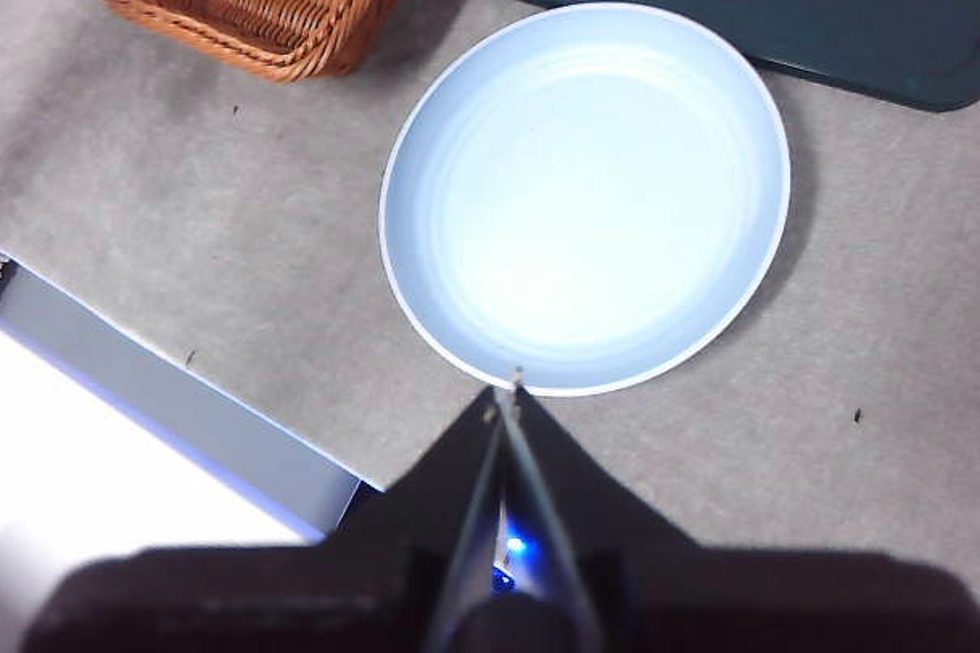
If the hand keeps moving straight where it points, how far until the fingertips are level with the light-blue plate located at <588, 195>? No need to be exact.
Approx. 25 centimeters.
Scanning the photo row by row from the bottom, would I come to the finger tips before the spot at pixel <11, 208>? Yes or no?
Yes.
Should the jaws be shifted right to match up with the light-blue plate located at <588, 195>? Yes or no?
yes
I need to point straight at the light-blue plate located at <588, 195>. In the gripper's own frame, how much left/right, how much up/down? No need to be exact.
Right: 4 centimeters / down: 3 centimeters.
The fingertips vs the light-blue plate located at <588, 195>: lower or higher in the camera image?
Lower.
